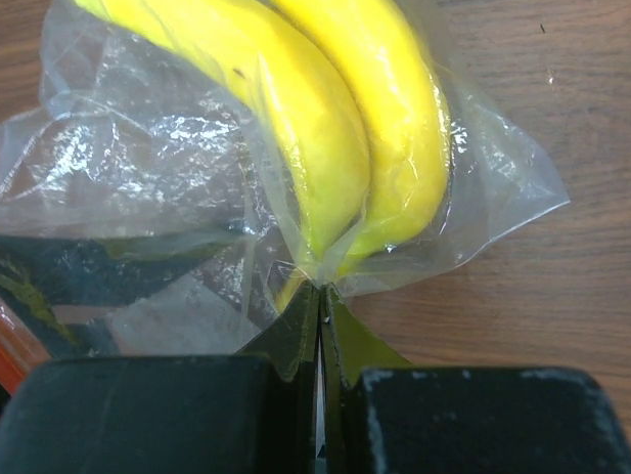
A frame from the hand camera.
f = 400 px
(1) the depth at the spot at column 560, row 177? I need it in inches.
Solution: Depth: 7.6 in.
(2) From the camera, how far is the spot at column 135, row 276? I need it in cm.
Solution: It's roughly 20.6 cm from the lens.
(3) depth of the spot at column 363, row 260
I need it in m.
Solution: Close to 0.199 m.
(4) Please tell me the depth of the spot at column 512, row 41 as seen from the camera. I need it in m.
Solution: Looks like 0.183 m.
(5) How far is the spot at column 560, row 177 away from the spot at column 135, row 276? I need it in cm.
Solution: About 21.8 cm.
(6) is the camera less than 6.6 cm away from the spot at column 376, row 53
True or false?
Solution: false
